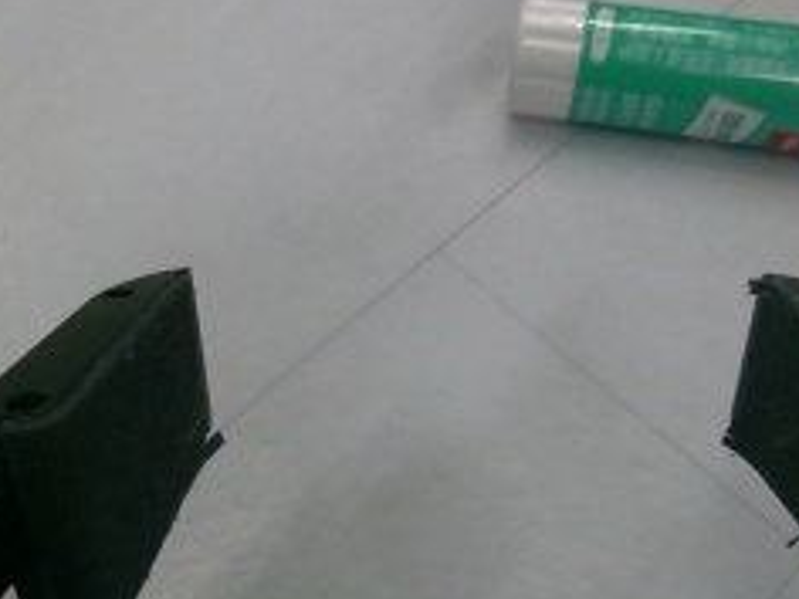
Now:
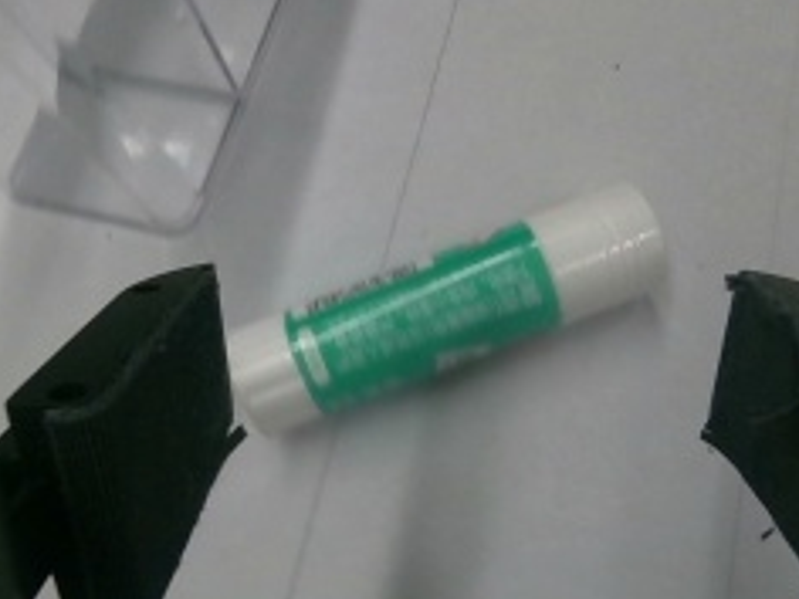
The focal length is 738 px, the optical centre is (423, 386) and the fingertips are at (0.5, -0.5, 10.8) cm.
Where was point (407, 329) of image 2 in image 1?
[702, 50]
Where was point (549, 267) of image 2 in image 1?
out of view
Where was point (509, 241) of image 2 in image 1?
out of view
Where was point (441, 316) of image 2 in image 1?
[740, 54]
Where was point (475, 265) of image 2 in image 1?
[796, 31]
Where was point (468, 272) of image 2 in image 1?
[787, 32]
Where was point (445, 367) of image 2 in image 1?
[702, 127]
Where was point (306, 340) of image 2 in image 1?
[604, 21]
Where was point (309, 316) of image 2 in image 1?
[615, 5]
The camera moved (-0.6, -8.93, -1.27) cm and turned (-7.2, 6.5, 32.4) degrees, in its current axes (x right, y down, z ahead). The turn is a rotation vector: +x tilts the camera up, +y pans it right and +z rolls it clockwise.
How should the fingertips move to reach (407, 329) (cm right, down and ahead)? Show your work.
In image 1: (702, 50)
Lens distortion: small
With the camera's turn undone = (702, 50) rotated by (7.2, -6.5, -32.4) degrees = (373, -139)
Shift in y = -139 − 329 = -468 px
Pixels from centre = -139 − 386 = -525 px
Depth = (focal length × move down − pixels from centre × move ahead) / shift = (738 × (-8.93) − (-525) × (-1.27)) / (-468) = (-6590.34 − 666.75) / (-468) = -7257.09 / (-468) = 15.5 cm
Right of the camera = (x − centre x) × depth / focal length = (407 − 423) × 15.5 / 738 = -0.3 cm
Down from the camera = (y − centre y) × depth / focal length = (329 − 386) × 15.5 / 738 = -1.2 cm
From the fingertips = (right, down, depth) − fingertips = (-0.3, -1.2, 15.5) − (0.5, -0.5, 10.8) = (-0.8, -0.7, 4.7) cm
Between the fingers? no
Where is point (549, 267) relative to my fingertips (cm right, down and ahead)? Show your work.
In image 1: out of view, so can't triangulate
Estimated depth ≈ 15.3 cm
Right of the camera = (x − centre x) × depth / focal length = (549 − 423) × 15.3 / 738 = 2.6 cm
Down from the camera = (y − centre y) × depth / focal length = (267 − 386) × 15.3 / 738 = -2.5 cm
From the fingertips = (right, down, depth) − fingertips = (2.6, -2.5, 15.3) − (0.5, -0.5, 10.8) = (2.1, -2.0, 4.5) cm
Between the fingers? no
